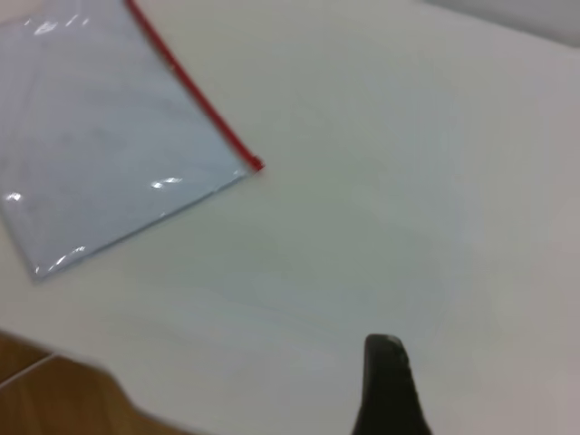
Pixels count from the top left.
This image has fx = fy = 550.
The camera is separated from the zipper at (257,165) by 22 inches.
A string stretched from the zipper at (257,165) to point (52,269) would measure 9 inches.
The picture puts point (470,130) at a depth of 25 inches.
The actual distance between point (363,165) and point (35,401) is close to 38 inches.
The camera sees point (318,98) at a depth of 25 inches.
